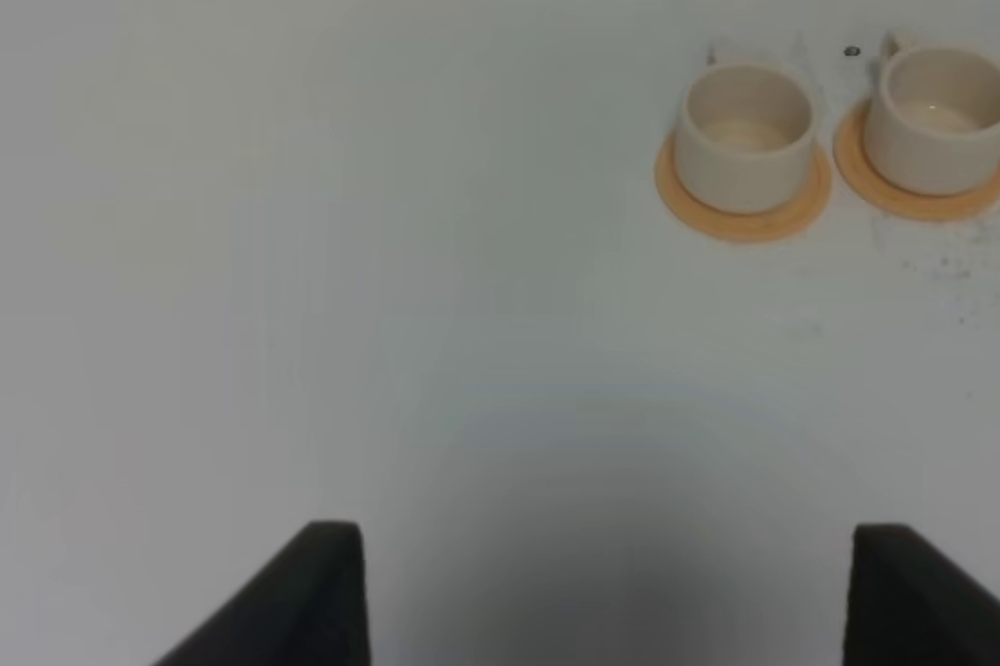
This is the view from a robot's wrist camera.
What is the depth value of the cup @ x=746, y=123? A rough figure will do. -> 46 cm.
Before I do anything, I need to know how wide the cup @ x=746, y=123 is. A rough figure will do. -> 5 cm.
